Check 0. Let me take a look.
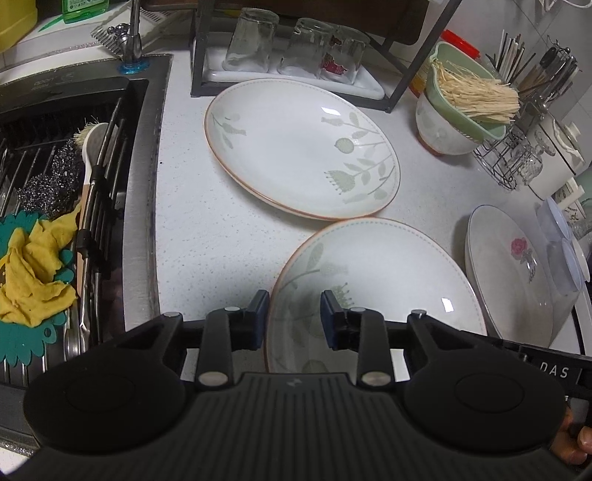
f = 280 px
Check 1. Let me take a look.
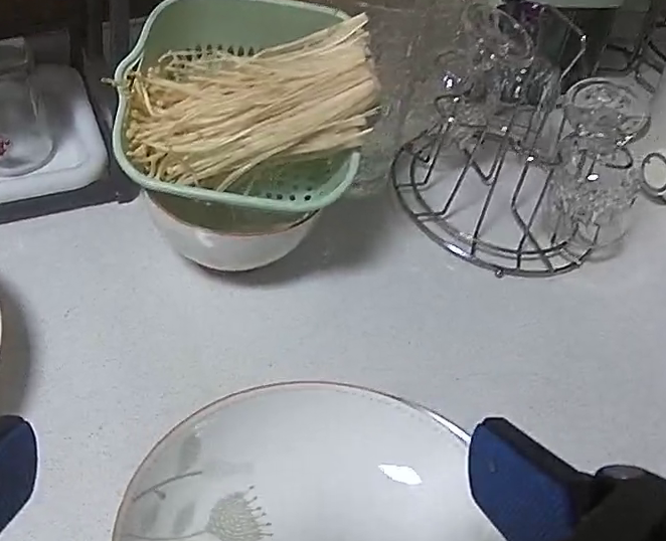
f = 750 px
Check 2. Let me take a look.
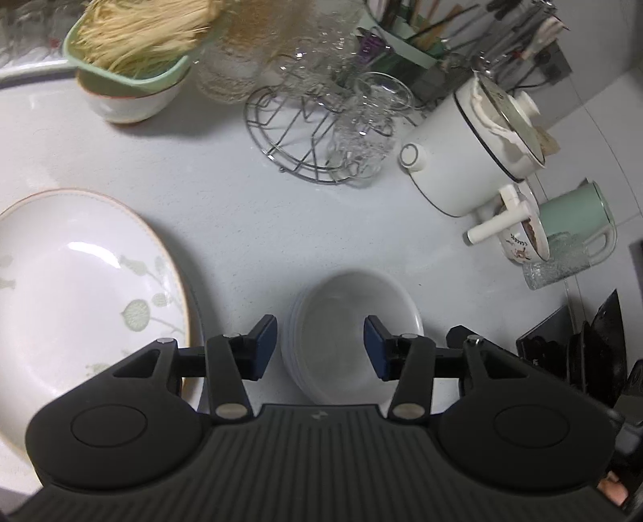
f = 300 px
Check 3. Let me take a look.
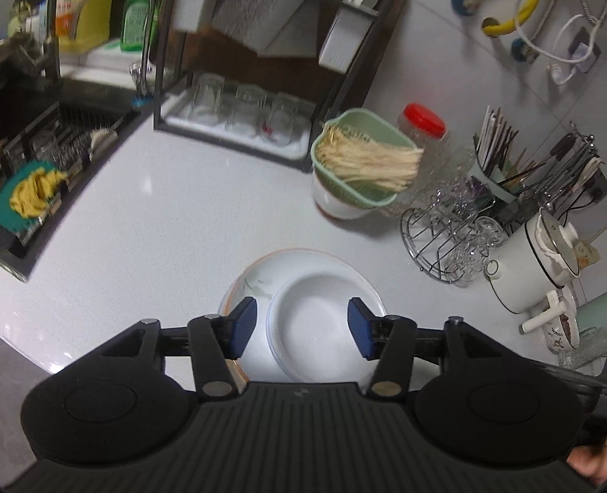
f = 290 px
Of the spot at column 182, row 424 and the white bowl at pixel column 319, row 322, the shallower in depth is the spot at column 182, row 424.
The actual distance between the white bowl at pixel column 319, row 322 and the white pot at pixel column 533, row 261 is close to 45 cm.
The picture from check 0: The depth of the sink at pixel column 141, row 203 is 19 cm.
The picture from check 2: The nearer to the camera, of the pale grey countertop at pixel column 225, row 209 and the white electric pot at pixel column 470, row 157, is the pale grey countertop.
